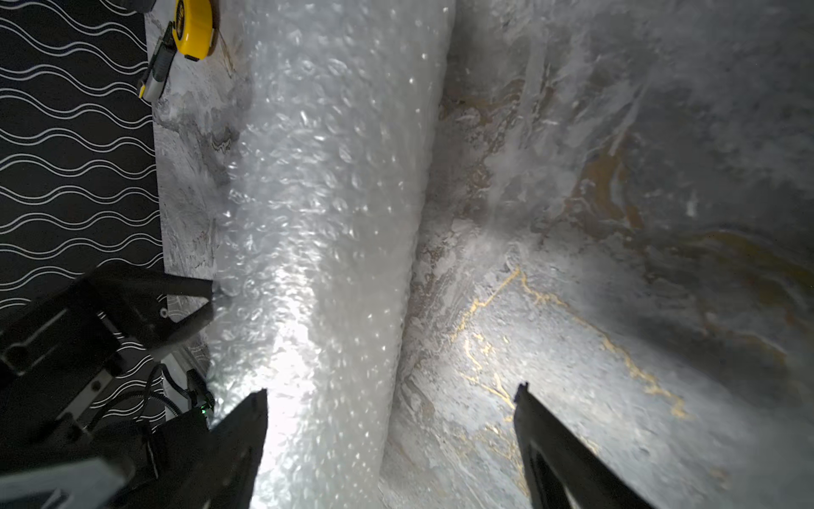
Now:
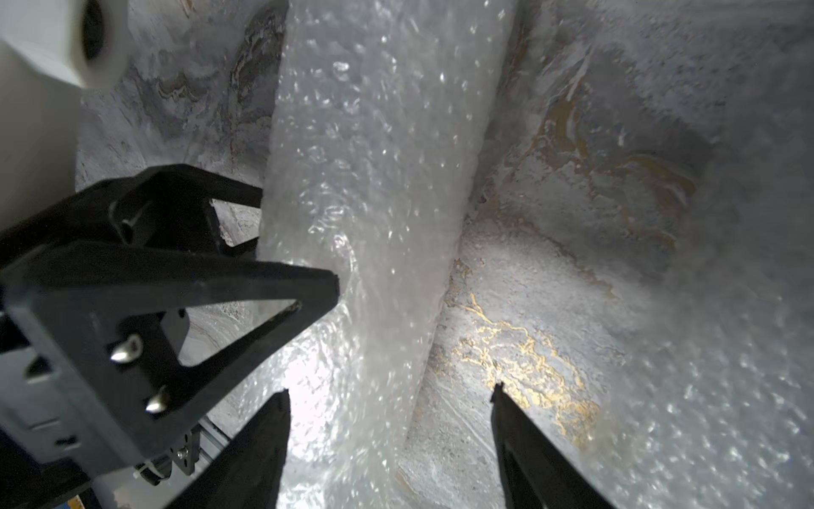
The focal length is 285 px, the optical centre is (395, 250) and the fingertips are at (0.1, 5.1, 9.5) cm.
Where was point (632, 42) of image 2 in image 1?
[704, 78]
